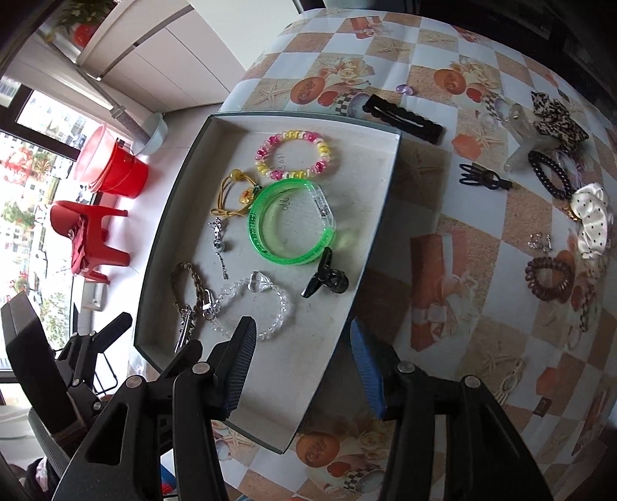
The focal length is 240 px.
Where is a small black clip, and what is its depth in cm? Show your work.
Location: (335, 279)
Endpoints: (316, 272), (347, 288)
Span in the image = √((347 − 316)² + (288 − 272)²) = 35 px
Real span ≈ 2.8 cm
Depth = focal length × real span / span in the image = 240 × 2.8 / 35 = 19.2 cm
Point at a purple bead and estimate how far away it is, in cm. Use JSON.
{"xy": [403, 89], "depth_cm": 19.1}
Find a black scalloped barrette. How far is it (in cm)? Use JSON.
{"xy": [384, 110], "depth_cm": 19.1}
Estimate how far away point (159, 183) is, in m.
1.135
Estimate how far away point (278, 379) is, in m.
0.197
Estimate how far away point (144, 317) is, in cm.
22.7
